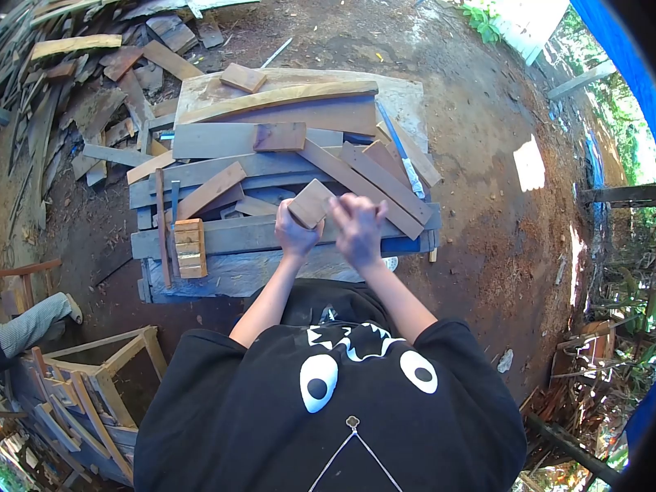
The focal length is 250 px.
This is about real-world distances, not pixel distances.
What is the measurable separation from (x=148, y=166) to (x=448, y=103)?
192.2 cm

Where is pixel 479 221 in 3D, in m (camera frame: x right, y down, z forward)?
(1.095, -0.177, 1.566)

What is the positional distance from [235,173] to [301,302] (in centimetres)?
39.2

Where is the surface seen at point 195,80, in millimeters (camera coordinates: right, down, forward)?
(-433, -570, 631)

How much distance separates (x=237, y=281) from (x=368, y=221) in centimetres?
40.5

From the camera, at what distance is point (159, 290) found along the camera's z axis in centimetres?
61.0

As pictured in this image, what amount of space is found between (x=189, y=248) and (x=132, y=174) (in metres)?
0.338

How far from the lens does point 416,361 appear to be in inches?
9.31

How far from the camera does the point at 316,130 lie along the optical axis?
0.679 meters

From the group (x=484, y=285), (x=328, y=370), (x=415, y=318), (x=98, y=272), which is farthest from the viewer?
(x=484, y=285)

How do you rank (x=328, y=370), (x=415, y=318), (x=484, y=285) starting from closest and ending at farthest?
(x=328, y=370) < (x=415, y=318) < (x=484, y=285)

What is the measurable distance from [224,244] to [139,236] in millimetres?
277

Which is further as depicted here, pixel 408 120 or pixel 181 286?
pixel 408 120

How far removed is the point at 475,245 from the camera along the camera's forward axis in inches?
60.63

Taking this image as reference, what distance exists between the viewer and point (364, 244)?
0.425 m

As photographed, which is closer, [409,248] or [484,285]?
[409,248]

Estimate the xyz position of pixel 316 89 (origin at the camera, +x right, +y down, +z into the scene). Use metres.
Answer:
(-0.023, -0.470, 0.655)

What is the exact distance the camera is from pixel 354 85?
2.204 ft

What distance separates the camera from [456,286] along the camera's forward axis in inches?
59.74

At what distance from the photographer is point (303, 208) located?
44.6cm

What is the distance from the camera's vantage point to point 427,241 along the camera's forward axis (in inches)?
31.00

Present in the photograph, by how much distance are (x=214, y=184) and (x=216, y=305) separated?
88.3 cm

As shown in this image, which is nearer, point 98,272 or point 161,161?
point 161,161
